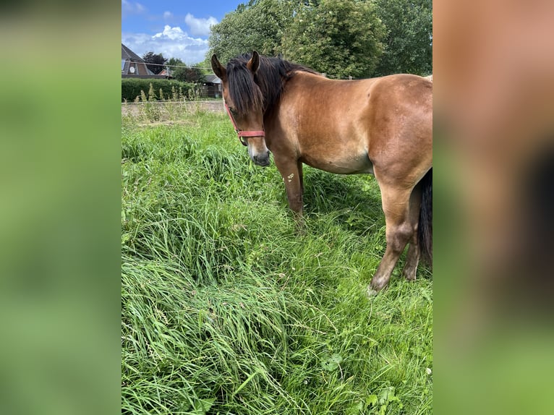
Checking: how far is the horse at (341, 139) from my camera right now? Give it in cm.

192.4cm

